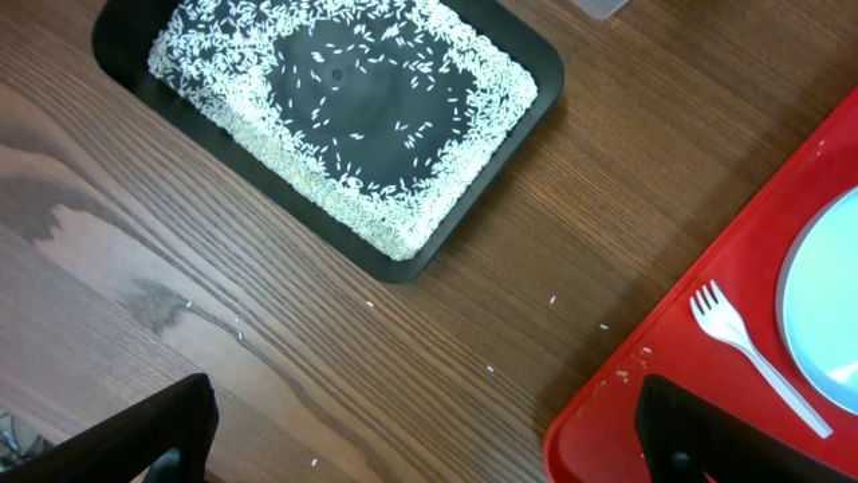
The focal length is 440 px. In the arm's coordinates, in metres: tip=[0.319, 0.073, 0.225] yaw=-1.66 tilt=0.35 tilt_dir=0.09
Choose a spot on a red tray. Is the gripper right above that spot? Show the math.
Red tray: pixel (591, 451)
Going straight down, the gripper lands at: (448, 252)
Gap right in the picture ~ 0.116 m
Gap up in the picture ~ -0.156 m
Picture right, in the arm's axes = (cos(yaw), sin(yaw)) = (cos(-1.66), sin(-1.66)) = (-0.089, -0.996)
Picture up, in the arm's axes = (-sin(yaw), cos(yaw)) = (0.996, -0.089)
Move = gap right * picture right + gap up * picture up = 0.116 * (-0.089, -0.996) + (-0.156) * (0.996, -0.089) = (-0.166, -0.102) m
Goal = tip + move = (0.319, 0.073) + (-0.166, -0.102) = (0.153, -0.029) m
Length of the move = sqrt((-0.166)**2 + (-0.102)**2) = 0.195 m
Lined up (within 0.02 m)? 0.195 >= 0.02, so no
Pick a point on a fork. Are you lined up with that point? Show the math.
Fork: pixel (716, 314)
Going straight down, the gripper lands at: (448, 252)
Gap right in the picture ~ 0.197 m
Gap up in the picture ~ -0.041 m
Picture right, in the arm's axes = (cos(yaw), sin(yaw)) = (cos(-1.66), sin(-1.66)) = (-0.089, -0.996)
Picture up, in the arm's axes = (-sin(yaw), cos(yaw)) = (0.996, -0.089)
Move = gap right * picture right + gap up * picture up = 0.197 * (-0.089, -0.996) + (-0.041) * (0.996, -0.089) = (-0.058, -0.193) m
Goal = tip + move = (0.319, 0.073) + (-0.058, -0.193) = (0.261, -0.120) m
Length of the move = sqrt((-0.058)**2 + (-0.193)**2) = 0.202 m
Lined up (within 0.02 m)? 0.202 >= 0.02, so no
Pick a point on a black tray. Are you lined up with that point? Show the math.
Black tray: pixel (132, 20)
Going straight down, the gripper lands at: (448, 252)
Gap right in the picture ~ -0.222 m
Gap up in the picture ~ 0.161 m
Picture right, in the arm's axes = (cos(yaw), sin(yaw)) = (cos(-1.66), sin(-1.66)) = (-0.089, -0.996)
Picture up, in the arm's axes = (-sin(yaw), cos(yaw)) = (0.996, -0.089)
Move = gap right * picture right + gap up * picture up = -0.222 * (-0.089, -0.996) + 0.161 * (0.996, -0.089) = (0.180, 0.207) m
Goal = tip + move = (0.319, 0.073) + (0.180, 0.207) = (0.499, 0.280) m
Length of the move = sqrt(0.180**2 + 0.207**2) = 0.274 m
Lined up (within 0.02 m)? 0.274 >= 0.02, so no
